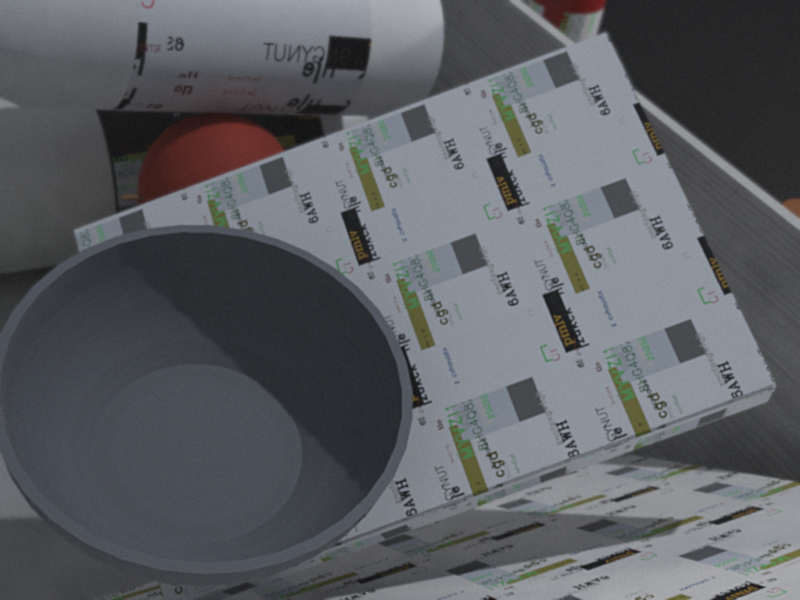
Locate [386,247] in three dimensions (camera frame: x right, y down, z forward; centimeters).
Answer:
(-0.4, -1.7, 36.0)

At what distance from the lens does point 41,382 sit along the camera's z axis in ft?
1.033

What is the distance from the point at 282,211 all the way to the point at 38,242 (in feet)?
0.716

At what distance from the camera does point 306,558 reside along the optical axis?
28.2 centimetres

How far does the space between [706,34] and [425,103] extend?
69.4cm

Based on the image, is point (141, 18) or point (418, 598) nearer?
point (418, 598)

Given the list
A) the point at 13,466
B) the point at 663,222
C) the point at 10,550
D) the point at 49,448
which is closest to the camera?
the point at 13,466

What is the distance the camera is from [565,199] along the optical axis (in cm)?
35.7

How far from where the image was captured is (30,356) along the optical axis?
0.311m

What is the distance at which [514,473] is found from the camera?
1.081ft

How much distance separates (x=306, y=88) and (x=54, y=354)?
0.727 ft

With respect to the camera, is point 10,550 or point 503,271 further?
point 10,550

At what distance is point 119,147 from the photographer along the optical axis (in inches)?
21.48

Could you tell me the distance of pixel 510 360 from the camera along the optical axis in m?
0.341

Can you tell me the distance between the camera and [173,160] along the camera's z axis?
19.13 inches

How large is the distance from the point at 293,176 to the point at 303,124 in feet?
0.729

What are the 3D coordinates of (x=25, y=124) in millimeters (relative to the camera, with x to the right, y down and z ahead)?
(-179, -84, 532)

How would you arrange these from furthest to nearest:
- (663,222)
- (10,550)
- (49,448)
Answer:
1. (10,550)
2. (663,222)
3. (49,448)

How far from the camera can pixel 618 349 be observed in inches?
13.29

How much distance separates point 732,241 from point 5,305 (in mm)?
350

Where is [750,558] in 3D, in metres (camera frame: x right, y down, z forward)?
(0.098, 0.072, 0.312)

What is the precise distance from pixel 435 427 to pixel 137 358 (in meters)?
0.093

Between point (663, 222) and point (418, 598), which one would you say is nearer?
point (418, 598)
